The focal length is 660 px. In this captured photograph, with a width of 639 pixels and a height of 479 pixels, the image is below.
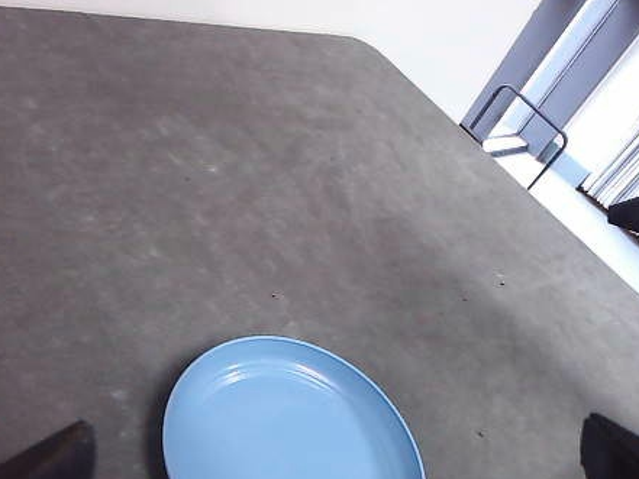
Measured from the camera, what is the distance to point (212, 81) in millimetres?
835

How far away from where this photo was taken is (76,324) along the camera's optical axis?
477mm

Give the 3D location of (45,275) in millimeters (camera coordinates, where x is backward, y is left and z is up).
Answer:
(-497, 203, -27)

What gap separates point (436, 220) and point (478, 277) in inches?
3.90

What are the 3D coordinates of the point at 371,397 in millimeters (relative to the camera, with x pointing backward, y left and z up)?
(-533, -43, -130)

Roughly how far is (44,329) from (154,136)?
0.941 feet

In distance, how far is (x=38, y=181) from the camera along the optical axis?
1.861ft

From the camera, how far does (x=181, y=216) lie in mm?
621

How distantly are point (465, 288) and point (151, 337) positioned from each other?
395 millimetres

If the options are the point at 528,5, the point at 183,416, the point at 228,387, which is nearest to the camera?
the point at 183,416

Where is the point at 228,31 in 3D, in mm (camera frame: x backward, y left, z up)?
(-970, 130, 298)

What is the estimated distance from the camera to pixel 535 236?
94.7 cm

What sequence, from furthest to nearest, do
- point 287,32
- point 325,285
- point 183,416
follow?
point 287,32, point 325,285, point 183,416

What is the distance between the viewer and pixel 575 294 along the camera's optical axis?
2.871 ft

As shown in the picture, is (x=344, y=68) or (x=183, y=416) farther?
(x=344, y=68)

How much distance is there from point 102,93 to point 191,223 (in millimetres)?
193

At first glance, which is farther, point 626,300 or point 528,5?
point 528,5

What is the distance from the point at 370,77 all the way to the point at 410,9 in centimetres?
26.0

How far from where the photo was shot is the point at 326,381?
53.5cm

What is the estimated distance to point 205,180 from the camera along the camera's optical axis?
67.9 cm

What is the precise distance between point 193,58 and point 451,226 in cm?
39.3

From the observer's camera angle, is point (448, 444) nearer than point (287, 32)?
Yes

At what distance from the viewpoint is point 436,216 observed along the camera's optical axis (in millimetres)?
856
